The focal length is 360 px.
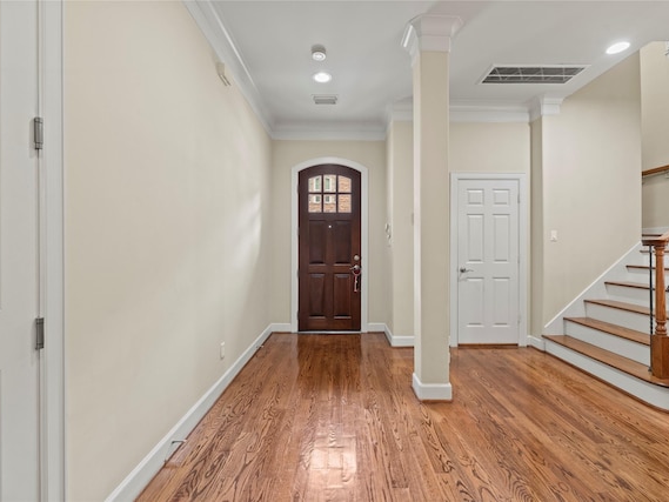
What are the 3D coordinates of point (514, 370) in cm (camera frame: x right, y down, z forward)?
(172, 115, 335)

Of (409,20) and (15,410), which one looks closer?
(15,410)

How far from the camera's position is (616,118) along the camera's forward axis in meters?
3.97

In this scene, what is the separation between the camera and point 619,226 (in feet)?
13.1

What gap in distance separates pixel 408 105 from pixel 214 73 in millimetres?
2335

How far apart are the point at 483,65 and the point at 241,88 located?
2285mm

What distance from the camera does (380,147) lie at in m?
4.96

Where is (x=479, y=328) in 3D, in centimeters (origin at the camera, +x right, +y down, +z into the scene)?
(174, 93, 423)

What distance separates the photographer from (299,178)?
501 centimetres

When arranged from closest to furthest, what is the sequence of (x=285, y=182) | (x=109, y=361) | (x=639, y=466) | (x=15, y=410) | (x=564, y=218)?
(x=15, y=410) → (x=109, y=361) → (x=639, y=466) → (x=564, y=218) → (x=285, y=182)

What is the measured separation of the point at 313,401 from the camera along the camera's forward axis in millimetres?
2726

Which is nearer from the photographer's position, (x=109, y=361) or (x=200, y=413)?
(x=109, y=361)

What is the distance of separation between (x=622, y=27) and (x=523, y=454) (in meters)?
3.20

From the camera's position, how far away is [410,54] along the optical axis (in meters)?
3.02

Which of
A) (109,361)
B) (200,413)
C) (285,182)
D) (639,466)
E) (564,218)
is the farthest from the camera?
(285,182)

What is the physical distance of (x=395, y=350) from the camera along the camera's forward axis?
13.4 feet

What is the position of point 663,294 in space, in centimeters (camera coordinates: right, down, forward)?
(246, 32, 258)

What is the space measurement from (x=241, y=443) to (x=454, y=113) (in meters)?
3.97

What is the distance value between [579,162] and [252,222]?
377cm

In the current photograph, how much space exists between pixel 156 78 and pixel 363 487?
2.29 m

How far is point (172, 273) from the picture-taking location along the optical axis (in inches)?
80.6

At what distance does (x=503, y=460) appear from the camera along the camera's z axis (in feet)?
6.30

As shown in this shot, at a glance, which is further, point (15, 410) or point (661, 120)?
point (661, 120)
